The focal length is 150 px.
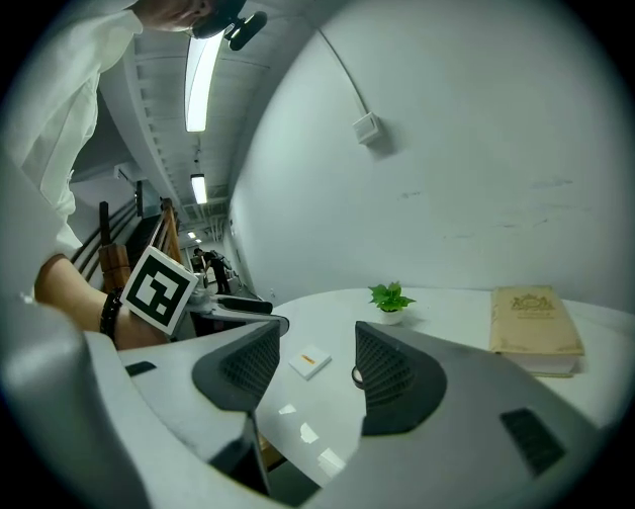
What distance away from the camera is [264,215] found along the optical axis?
154.9 centimetres

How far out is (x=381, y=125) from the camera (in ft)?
1.383

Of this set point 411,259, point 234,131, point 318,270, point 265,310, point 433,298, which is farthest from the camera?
point 234,131

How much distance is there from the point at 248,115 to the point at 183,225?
390.9 cm

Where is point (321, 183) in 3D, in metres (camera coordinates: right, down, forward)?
(0.018, -0.370, 0.753)

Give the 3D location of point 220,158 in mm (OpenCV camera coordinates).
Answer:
(-1723, -1699, 2175)

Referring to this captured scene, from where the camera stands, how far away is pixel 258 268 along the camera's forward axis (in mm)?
2344

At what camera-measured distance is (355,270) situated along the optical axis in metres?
0.721

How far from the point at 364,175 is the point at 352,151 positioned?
4.85 inches

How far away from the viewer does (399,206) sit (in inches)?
18.72

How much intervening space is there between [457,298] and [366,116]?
2.161 feet

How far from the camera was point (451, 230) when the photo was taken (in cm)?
36.1

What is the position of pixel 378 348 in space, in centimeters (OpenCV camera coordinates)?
(3.2, 5.0, 7.1)

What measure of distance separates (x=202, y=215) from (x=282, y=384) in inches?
201.62

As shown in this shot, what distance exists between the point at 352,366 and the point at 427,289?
372 mm

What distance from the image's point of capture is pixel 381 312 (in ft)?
1.172

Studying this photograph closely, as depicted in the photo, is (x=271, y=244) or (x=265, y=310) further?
(x=271, y=244)

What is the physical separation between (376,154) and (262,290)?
8.589 feet

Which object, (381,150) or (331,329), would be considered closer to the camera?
(331,329)

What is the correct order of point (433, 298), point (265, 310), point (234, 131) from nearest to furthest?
point (265, 310) → point (433, 298) → point (234, 131)

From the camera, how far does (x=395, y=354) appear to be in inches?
2.28

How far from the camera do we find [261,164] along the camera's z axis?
1.321 meters
